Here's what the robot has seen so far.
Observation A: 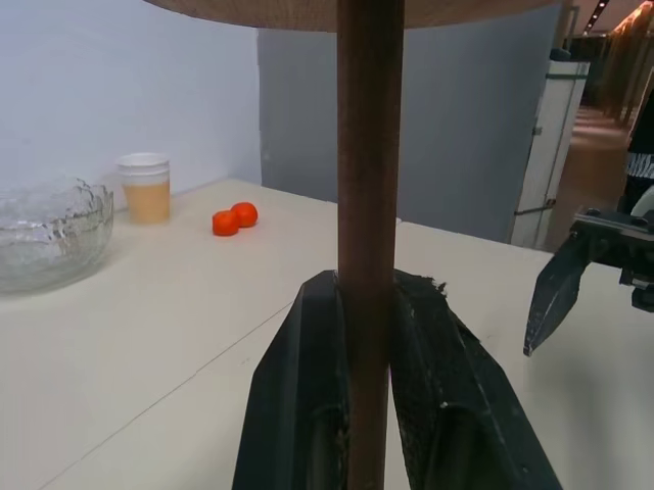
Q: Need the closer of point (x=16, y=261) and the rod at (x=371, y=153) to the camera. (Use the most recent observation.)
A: rod at (x=371, y=153)
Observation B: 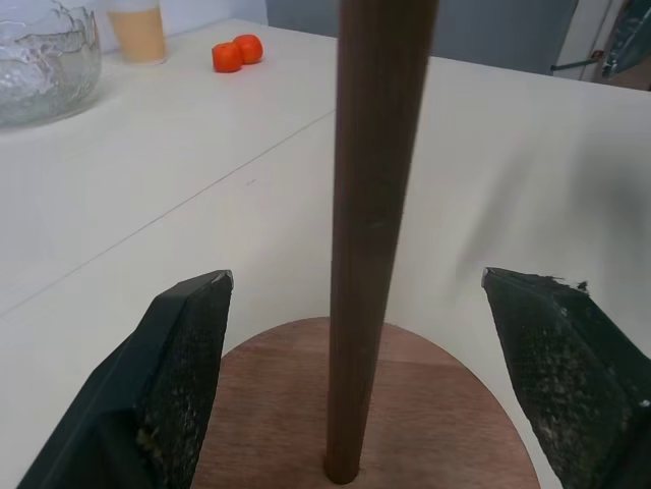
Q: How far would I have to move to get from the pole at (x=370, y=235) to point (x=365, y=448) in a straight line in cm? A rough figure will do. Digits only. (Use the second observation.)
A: 10
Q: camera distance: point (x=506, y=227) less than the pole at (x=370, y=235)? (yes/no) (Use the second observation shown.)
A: No.
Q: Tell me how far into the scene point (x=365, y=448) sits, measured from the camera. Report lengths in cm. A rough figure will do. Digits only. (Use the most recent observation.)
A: 14
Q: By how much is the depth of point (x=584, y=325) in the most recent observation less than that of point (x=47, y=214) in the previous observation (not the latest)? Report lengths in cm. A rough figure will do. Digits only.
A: 41
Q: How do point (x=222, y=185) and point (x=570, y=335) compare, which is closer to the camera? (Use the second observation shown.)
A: point (x=570, y=335)
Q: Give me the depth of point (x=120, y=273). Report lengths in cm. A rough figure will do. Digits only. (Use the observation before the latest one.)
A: 44
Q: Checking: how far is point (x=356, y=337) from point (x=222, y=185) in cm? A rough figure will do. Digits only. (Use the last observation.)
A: 24
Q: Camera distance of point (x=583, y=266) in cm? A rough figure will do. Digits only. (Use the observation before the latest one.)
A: 19
